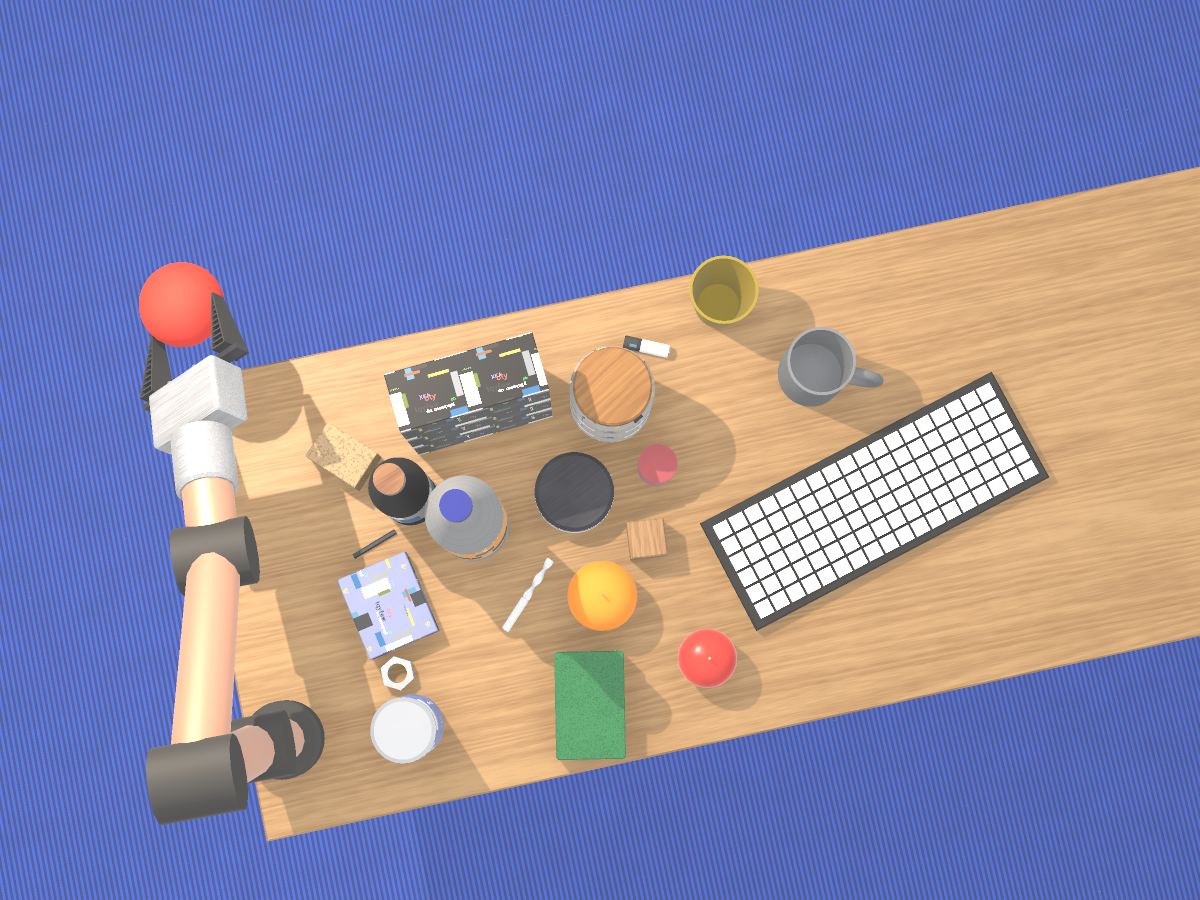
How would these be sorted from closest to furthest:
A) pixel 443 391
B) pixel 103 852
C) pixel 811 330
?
pixel 443 391 < pixel 811 330 < pixel 103 852

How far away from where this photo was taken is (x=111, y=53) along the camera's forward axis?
9.851 ft

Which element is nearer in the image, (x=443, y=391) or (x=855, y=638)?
(x=443, y=391)

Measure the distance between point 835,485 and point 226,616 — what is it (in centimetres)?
69.9

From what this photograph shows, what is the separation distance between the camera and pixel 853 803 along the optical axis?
289.0cm

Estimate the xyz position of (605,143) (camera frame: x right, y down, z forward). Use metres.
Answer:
(0.009, -0.494, 2.996)

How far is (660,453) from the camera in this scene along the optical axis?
77.73 inches

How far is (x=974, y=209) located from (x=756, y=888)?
113.1 centimetres

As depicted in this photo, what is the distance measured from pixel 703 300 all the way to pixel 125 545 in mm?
1273

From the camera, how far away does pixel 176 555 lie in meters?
1.67

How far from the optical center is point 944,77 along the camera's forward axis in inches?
118.66

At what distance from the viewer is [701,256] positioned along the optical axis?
297.8 centimetres

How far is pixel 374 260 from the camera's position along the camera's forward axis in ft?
9.75

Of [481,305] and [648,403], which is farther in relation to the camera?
[481,305]

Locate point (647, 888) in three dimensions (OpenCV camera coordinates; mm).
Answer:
(73, 678, 2872)

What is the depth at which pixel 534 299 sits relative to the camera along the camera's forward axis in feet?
9.74

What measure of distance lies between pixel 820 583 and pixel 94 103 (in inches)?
63.48

